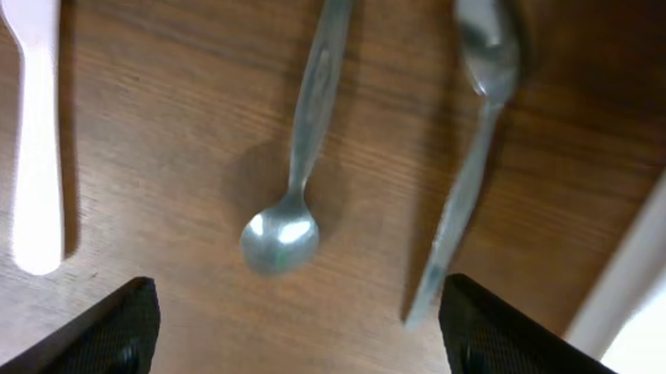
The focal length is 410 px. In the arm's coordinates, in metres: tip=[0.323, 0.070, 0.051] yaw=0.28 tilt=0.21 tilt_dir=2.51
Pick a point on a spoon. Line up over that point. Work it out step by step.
Spoon: pixel (280, 233)
Spot straight below the gripper: (322, 195)
Error right in the picture: about -0.016 m
Error up in the picture: about -0.016 m
Picture right, in the arm's axes = (cos(yaw), sin(yaw)) = (cos(0.28), sin(0.28)) = (0.961, 0.276)
Picture up, in the arm's axes = (-sin(yaw), cos(yaw)) = (-0.276, 0.961)
Move = error right * picture right + error up * picture up = -0.016 * (0.961, 0.276) + (-0.016) * (-0.276, 0.961) = (-0.011, -0.020) m
Goal = tip + move = (0.323, 0.070) + (-0.011, -0.020) = (0.312, 0.050) m
Distance to move = sqrt((-0.011)^2 + (-0.020)^2) = 0.023 m
Already lined up (within 0.02 m)? 0.023 >= 0.02, so no
